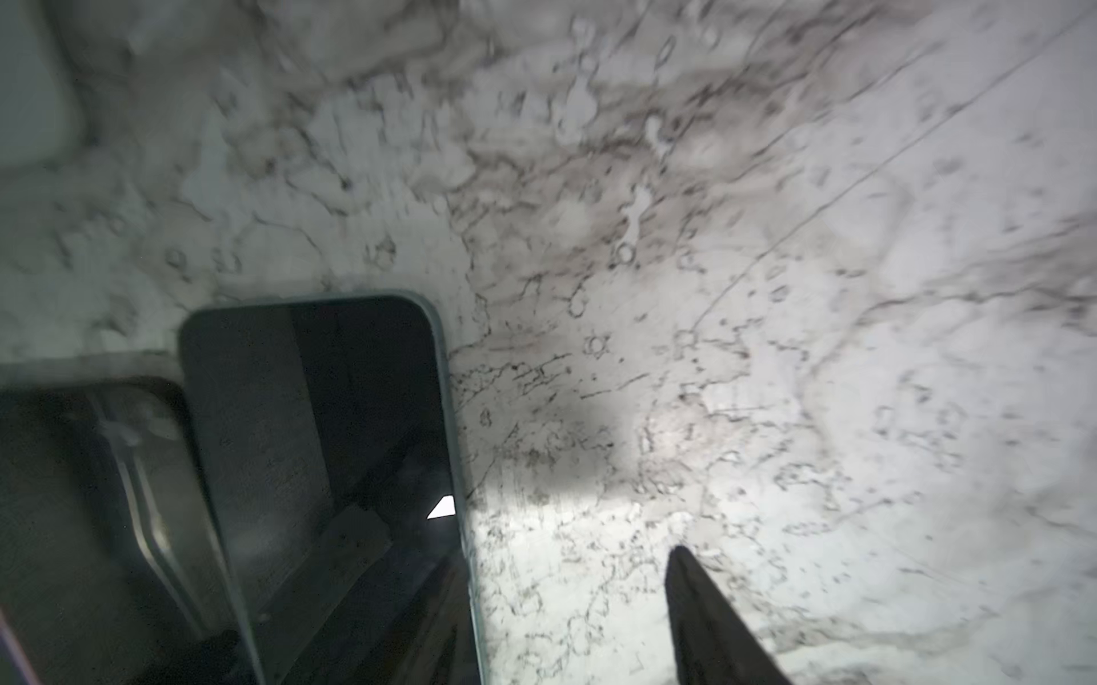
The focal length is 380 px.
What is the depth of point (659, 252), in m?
0.112
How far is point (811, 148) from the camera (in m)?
0.108
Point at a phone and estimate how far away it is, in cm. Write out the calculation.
Position in the image: (317, 389)
Edges: (210, 513), (460, 482)
Apparent span = √((460 − 210)² + (513 − 482)²) = 252 px
Actual span ≈ 7.2 cm
Distance from the camera = focal length × actual span / apparent span = 380 × 7.2 / 252 = 10.9 cm
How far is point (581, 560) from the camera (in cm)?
13.1
